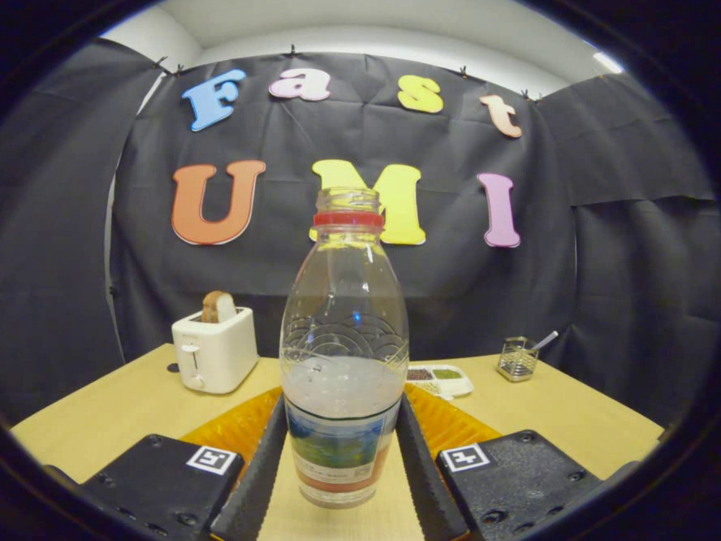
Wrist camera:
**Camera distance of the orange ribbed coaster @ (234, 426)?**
Around 82 mm.

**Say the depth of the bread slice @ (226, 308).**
Around 518 mm.

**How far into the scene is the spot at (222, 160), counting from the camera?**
Around 686 mm.

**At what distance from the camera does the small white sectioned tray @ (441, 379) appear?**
Around 540 mm.

